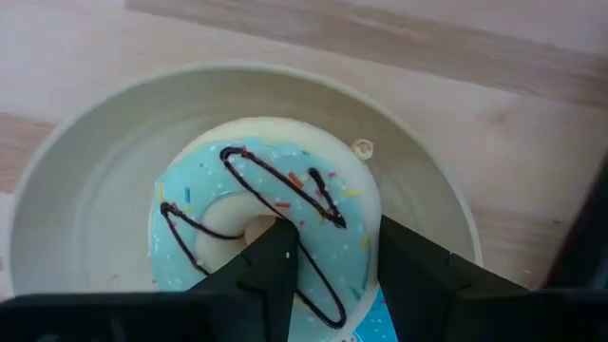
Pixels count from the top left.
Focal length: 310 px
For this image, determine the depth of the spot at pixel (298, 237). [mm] 93 millimetres.
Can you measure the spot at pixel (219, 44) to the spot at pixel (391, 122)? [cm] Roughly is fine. 8 centimetres.
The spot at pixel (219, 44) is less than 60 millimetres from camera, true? Nope.
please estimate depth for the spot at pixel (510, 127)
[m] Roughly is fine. 0.13 metres.
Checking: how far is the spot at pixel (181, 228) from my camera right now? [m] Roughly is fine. 0.10 metres.
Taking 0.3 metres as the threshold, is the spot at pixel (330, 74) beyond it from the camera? Nope.
